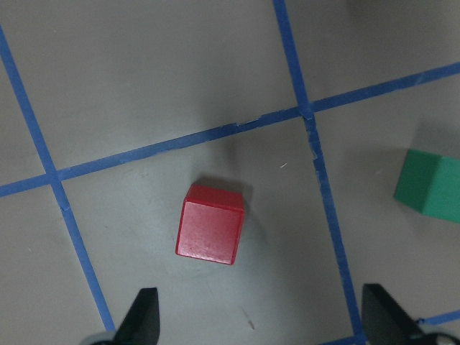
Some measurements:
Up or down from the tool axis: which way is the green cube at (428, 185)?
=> It's up in the gripper's frame.
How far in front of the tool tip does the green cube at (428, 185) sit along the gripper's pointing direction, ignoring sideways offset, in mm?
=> 108 millimetres along the approach axis.
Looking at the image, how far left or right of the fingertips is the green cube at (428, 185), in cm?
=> Close to 14.2 centimetres right.
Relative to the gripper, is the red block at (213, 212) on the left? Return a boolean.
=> true
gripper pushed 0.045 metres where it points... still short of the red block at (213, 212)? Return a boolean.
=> true
